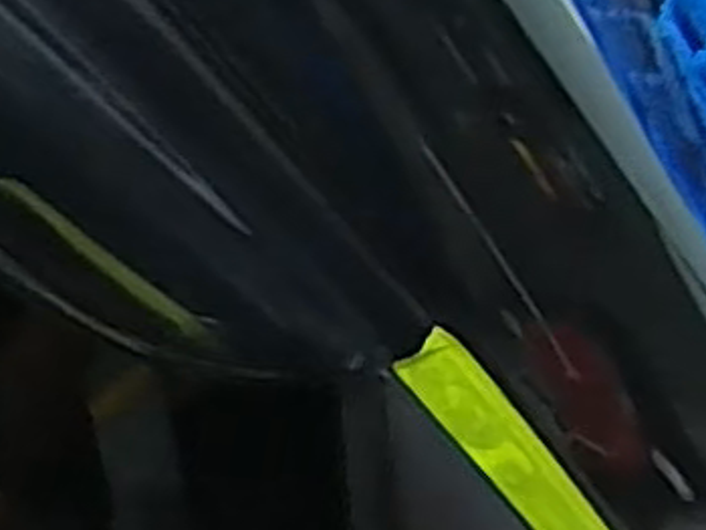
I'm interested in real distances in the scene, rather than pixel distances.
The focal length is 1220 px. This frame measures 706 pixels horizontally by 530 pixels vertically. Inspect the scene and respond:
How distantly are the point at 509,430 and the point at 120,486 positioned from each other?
0.314m

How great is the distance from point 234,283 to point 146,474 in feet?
1.094

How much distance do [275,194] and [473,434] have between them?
4.12 inches

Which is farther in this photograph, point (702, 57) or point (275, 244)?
point (702, 57)

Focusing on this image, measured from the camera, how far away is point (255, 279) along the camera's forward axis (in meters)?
0.296

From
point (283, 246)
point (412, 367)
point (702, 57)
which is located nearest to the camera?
point (283, 246)

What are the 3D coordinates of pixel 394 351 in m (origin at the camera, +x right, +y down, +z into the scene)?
(0.011, 0.023, 0.318)

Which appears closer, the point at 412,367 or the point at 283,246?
the point at 283,246

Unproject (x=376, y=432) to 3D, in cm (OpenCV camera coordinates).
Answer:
(0.6, 4.5, 33.2)

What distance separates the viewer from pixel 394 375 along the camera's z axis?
324mm

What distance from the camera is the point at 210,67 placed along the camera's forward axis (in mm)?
271

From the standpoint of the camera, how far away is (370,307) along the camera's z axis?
305mm

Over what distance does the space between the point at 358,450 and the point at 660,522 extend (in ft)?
0.689

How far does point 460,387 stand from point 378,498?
4.0 cm

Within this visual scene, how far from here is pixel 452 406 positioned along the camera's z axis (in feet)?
1.113

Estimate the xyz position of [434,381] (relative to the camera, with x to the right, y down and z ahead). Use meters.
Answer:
(0.022, 0.032, 0.332)

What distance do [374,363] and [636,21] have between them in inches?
11.01

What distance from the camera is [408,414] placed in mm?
331

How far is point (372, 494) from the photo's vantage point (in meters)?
0.345

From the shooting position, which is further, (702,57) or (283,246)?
(702,57)

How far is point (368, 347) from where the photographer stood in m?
0.309

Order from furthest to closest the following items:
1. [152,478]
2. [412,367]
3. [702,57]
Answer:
[152,478] → [702,57] → [412,367]

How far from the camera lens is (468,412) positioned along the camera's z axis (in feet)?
1.125
